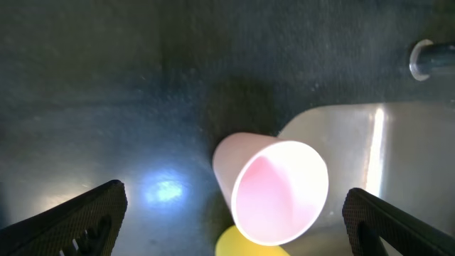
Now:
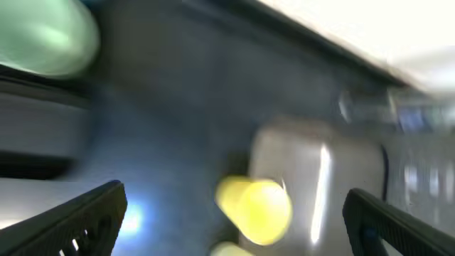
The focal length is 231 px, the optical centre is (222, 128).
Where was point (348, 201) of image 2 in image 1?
on the gripper
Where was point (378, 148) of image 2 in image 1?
out of view
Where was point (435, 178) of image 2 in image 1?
out of view
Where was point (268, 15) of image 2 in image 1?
out of view
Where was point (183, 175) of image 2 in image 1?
[151, 236]
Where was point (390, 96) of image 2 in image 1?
out of view
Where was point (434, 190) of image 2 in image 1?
out of view
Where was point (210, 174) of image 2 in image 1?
[193, 223]
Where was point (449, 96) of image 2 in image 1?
out of view
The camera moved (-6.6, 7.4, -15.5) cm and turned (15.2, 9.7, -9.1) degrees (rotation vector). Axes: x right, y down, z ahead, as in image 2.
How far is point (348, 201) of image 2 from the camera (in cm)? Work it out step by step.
Same point in image 1: it moves with the camera, so can't triangulate
Depth by eye ≈ 9.4 cm
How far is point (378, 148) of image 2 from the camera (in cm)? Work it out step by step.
Same point in image 1: out of view, so can't triangulate
Depth by eye ≈ 58.3 cm
